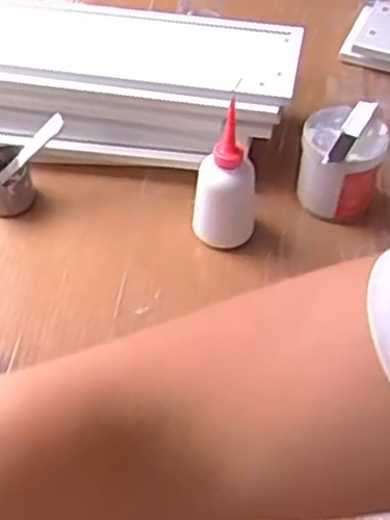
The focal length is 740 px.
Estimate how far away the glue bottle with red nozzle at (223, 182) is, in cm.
73.0
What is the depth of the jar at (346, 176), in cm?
76.1
